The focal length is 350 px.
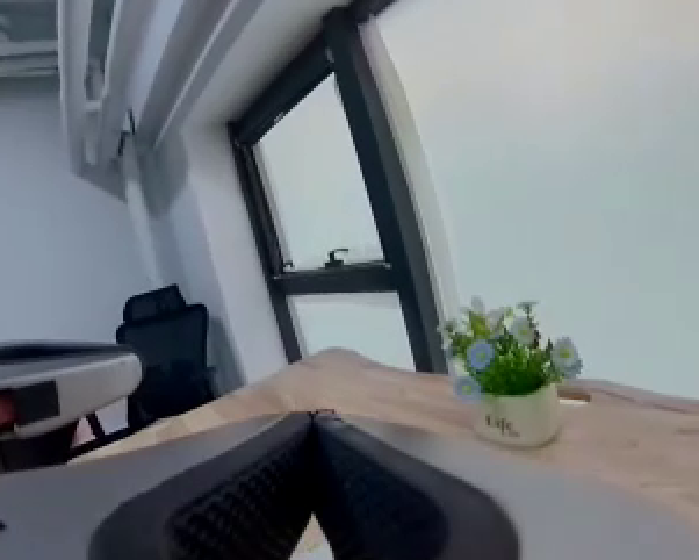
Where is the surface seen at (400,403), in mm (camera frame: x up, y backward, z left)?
(-244, -684, -102)

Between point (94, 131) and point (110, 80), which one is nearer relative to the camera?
point (110, 80)

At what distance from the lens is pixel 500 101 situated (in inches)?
31.35

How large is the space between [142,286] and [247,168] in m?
1.26

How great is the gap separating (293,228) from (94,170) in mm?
1657

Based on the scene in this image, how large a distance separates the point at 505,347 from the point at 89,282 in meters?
2.51

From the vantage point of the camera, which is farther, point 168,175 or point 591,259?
point 168,175

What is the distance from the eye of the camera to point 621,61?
56.3 centimetres

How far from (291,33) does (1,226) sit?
88.56 inches

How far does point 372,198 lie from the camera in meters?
1.11

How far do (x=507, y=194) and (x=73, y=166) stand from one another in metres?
2.57

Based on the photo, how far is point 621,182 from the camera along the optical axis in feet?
2.16

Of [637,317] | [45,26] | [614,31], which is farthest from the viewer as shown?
[45,26]

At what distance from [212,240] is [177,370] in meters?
0.69

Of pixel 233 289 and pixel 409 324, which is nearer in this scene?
pixel 409 324

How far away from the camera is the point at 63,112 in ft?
4.25

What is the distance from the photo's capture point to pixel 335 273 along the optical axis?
145.5cm

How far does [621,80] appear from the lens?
1.901ft

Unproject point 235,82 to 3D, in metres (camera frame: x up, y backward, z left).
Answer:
(0.808, -1.253, 0.460)

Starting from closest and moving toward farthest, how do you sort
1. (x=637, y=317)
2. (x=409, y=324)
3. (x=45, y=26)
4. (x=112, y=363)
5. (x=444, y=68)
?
(x=112, y=363) < (x=637, y=317) < (x=444, y=68) < (x=409, y=324) < (x=45, y=26)

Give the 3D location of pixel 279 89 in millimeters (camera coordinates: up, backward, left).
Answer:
(805, -1332, 287)

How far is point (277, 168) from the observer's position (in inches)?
63.77

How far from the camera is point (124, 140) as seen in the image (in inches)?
72.98
